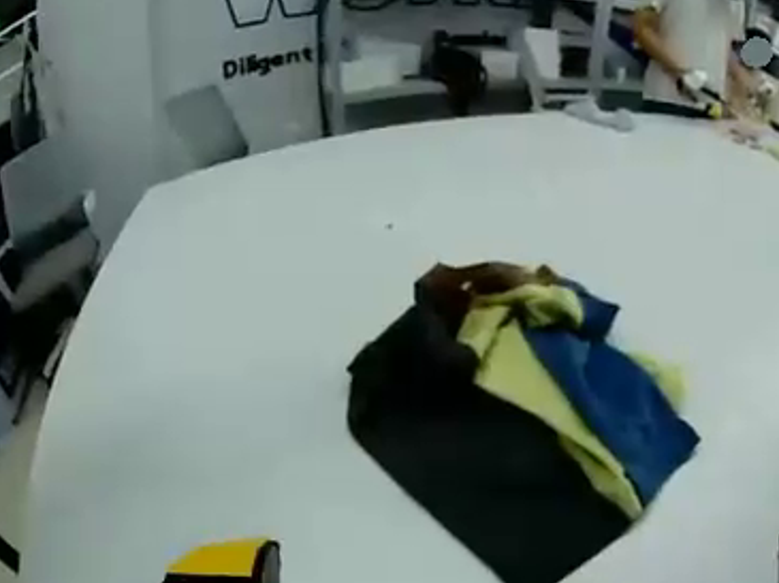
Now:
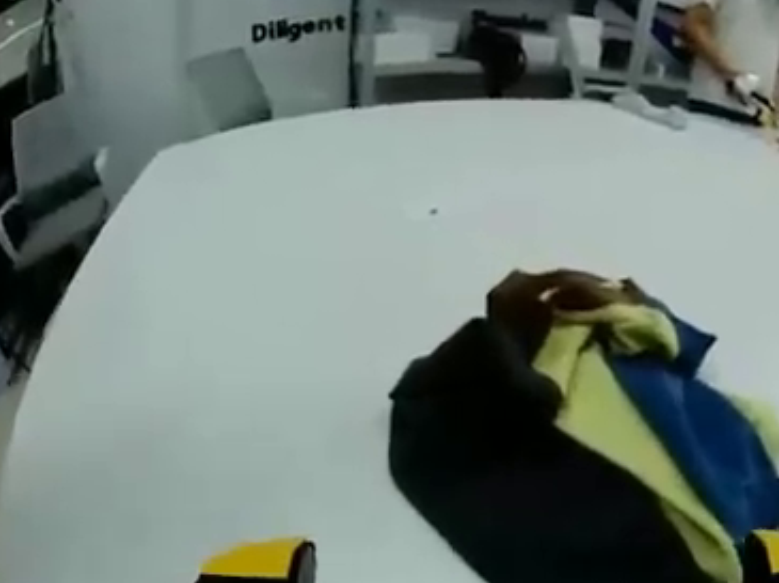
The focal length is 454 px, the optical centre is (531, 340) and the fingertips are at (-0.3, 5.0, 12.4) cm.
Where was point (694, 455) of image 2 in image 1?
[589, 400]
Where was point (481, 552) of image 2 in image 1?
[419, 484]
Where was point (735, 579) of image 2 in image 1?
[627, 499]
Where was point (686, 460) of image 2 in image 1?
[582, 404]
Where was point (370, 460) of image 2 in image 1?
[332, 421]
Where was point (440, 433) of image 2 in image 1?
[389, 397]
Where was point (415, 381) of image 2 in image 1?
[366, 358]
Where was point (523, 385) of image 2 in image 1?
[446, 353]
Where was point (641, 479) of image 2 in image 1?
[545, 421]
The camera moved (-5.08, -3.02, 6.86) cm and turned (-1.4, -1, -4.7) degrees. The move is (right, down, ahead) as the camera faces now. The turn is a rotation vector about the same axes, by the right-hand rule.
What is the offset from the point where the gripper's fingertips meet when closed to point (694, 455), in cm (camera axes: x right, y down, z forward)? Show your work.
Match in image 1: (589, 400)
Lens distortion: too large to triangulate
Depth by eye ≈ 24.1 cm
Right of the camera ≈ 9.3 cm
Down from the camera ≈ 6.6 cm
From the fingertips = (right, down, depth) − fingertips = (9.3, 6.6, 24.1) − (-0.3, 5.0, 12.4) = (9.6, 1.6, 11.7) cm
Between the fingers? no
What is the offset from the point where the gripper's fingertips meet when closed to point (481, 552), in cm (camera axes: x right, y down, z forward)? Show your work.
Match in image 1: (419, 484)
Lens distortion: too large to triangulate
Depth by eye ≈ 22.1 cm
Right of the camera ≈ -2.7 cm
Down from the camera ≈ 11.2 cm
From the fingertips = (right, down, depth) − fingertips = (-2.7, 11.2, 22.1) − (-0.3, 5.0, 12.4) = (-2.4, 6.2, 9.7) cm
Between the fingers? no
